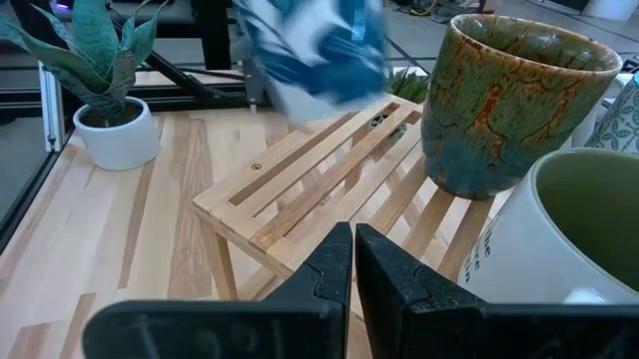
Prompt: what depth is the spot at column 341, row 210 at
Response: I'd estimate 24.1 centimeters.

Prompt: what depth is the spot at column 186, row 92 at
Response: I'd estimate 70.7 centimeters.

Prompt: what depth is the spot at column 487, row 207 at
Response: I'd estimate 25.5 centimeters.

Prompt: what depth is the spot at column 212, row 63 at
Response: I'd estimate 112.1 centimeters.

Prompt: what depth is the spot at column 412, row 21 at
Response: I'd estimate 462.2 centimeters.

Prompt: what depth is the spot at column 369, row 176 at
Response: I'd estimate 27.3 centimeters.

